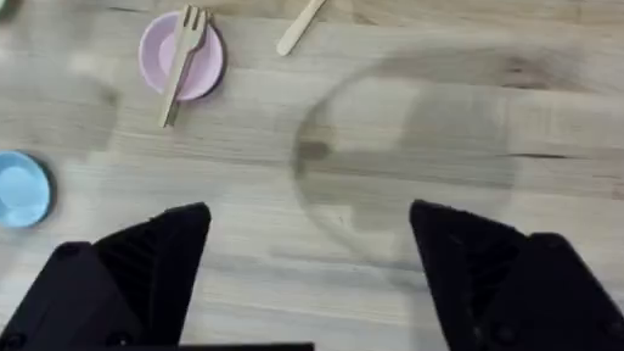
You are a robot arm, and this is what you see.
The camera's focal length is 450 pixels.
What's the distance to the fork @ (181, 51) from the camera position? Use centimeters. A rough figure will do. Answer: The depth is 40 centimeters.
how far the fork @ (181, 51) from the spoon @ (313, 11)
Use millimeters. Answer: That's roughly 123 millimeters.
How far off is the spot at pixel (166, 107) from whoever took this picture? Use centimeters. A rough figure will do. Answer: Roughly 41 centimeters from the viewpoint.
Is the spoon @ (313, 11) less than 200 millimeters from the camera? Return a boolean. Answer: False
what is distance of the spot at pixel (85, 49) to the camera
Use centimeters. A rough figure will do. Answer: The spot at pixel (85, 49) sits about 43 centimeters away.
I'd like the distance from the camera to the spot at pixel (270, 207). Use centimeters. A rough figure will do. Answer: The spot at pixel (270, 207) sits about 43 centimeters away.
